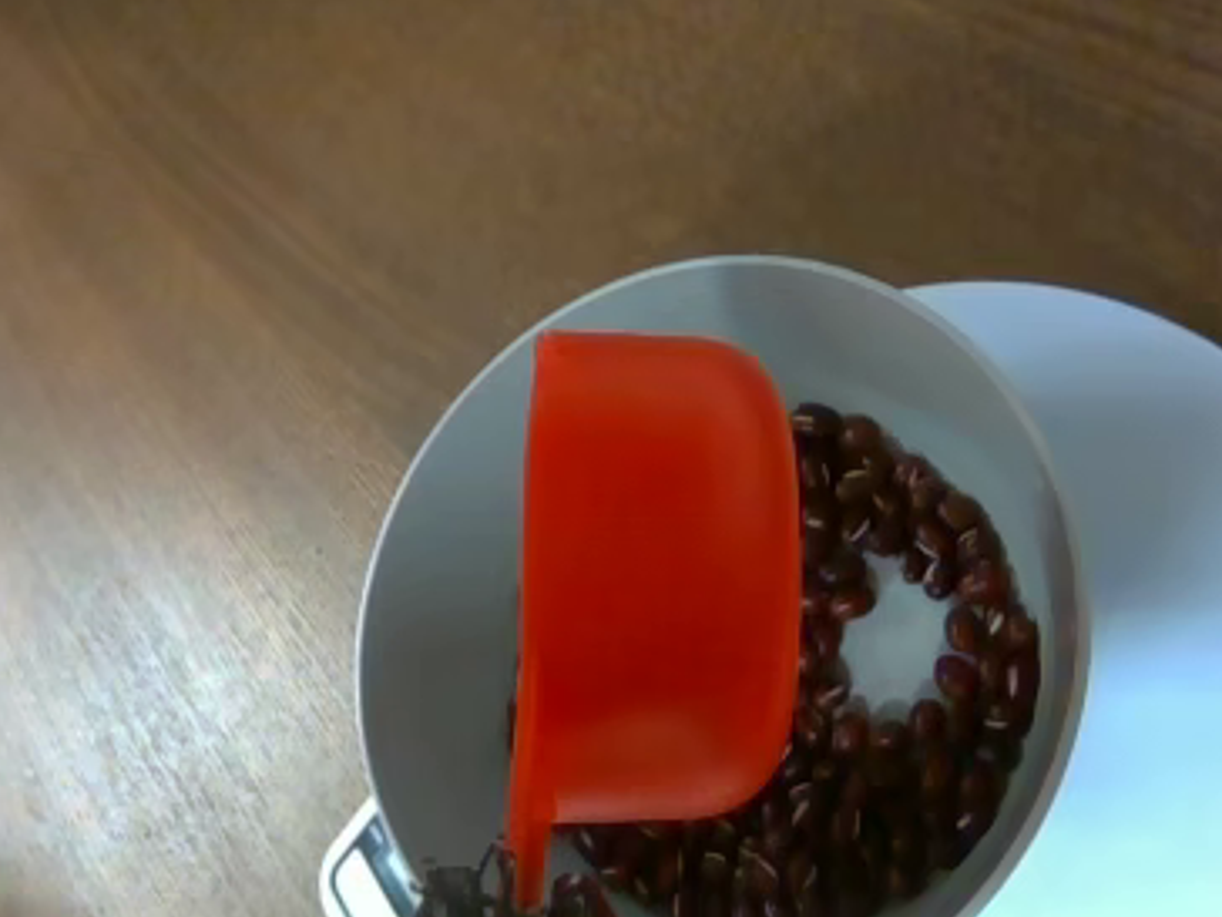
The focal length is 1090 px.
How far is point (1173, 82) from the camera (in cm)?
23.4
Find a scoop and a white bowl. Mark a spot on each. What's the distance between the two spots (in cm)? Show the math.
Scoop: pixel (659, 485), depth ≈ 10.8 cm
White bowl: pixel (854, 344), depth ≈ 18.6 cm
Difference across the image ≈ 5.0 cm
Depth difference = 18.6 - 10.8 = 7.8 cm
Straight-line distance = sqrt(difference across the image^2 + depth difference^2) = sqrt(5.0^2 + 7.8^2) = 9.3 cm
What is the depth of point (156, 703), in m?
0.352
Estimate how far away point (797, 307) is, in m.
0.182
